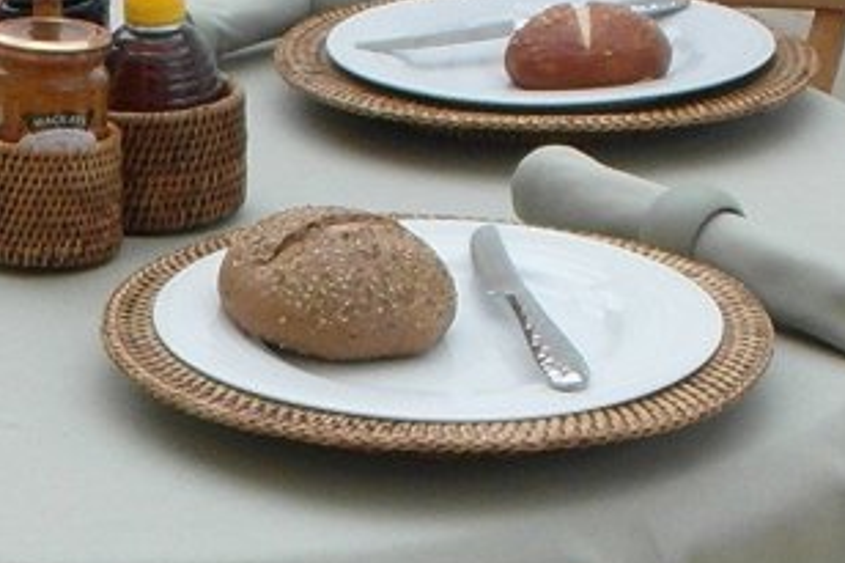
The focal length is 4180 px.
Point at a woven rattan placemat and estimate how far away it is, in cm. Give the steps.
Position in the image: (426, 435)
Opposite edges: (113, 358), (755, 380)
Size in pixels = sqrt((755 - 113)**2 + (380 - 358)**2) = 642 px
True size ~ 29.7 cm
Distance = focal length * true size / size in pixels = 4180 * 29.7 / 642 = 193.4 cm
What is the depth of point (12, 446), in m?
1.952
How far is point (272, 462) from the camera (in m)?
1.937
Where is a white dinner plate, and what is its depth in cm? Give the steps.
Position in the image: (484, 336)
Opposite edges: (171, 352), (720, 319)
Size in pixels = sqrt((720 - 171)**2 + (352 - 319)**2) = 550 px
True size ~ 26.3 cm
Distance = focal length * true size / size in pixels = 4180 * 26.3 / 550 = 199.9 cm
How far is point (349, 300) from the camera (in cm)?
197.2
